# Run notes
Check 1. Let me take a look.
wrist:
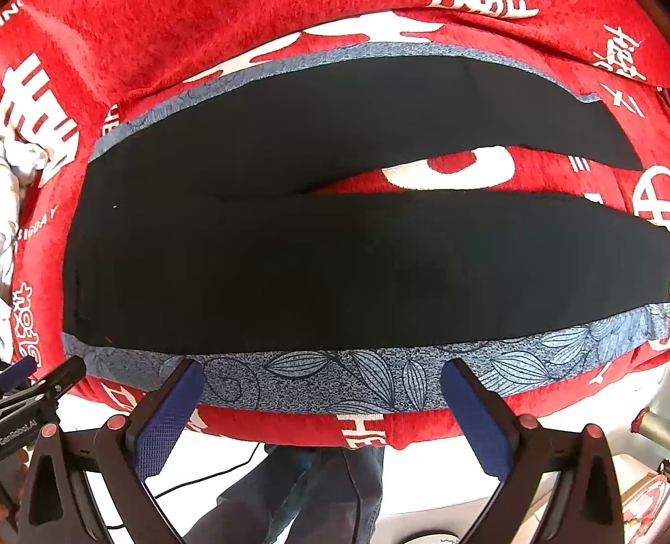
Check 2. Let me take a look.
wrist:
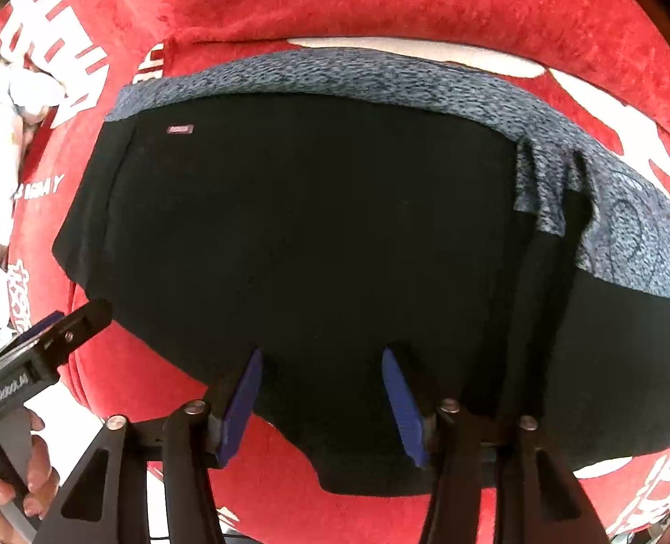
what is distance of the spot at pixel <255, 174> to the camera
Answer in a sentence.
The depth is 0.122 meters.
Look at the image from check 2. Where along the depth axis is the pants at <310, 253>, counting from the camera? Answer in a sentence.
The camera is 0.117 meters from the pants at <310, 253>.
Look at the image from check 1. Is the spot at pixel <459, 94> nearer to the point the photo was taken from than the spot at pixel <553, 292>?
No
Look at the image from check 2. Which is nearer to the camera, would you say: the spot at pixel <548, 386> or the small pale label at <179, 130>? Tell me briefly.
The spot at pixel <548, 386>, it seems.
